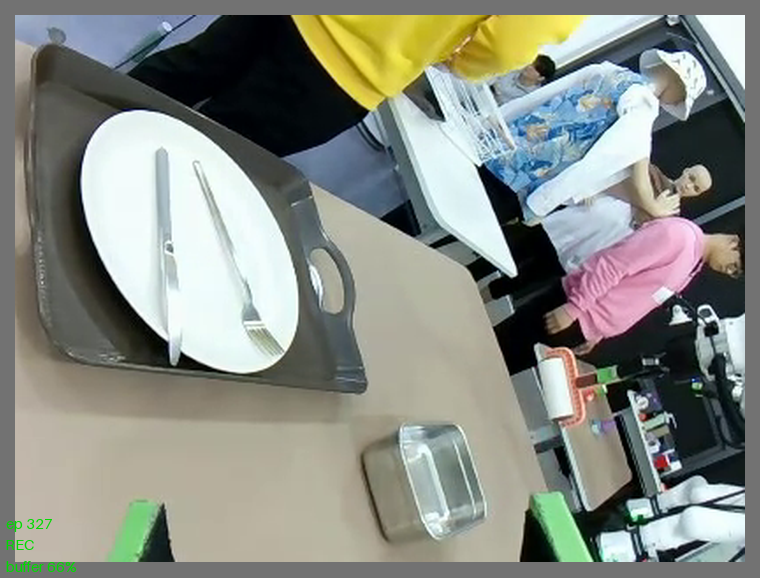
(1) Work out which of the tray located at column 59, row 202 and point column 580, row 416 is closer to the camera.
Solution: The tray located at column 59, row 202.
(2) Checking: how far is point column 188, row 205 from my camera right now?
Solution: That's 55.8 cm.
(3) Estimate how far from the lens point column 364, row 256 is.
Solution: Roughly 88.2 cm.
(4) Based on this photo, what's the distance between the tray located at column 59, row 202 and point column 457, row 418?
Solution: 65.5 cm
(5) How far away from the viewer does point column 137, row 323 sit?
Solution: Estimated at 45.4 cm.
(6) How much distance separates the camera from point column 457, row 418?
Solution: It's roughly 92.1 cm from the lens.
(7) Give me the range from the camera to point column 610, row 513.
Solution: Roughly 218.4 cm.
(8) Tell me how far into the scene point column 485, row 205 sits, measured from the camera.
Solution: Maybe 182.7 cm.
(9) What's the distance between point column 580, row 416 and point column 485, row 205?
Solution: I'd say 91.3 cm.
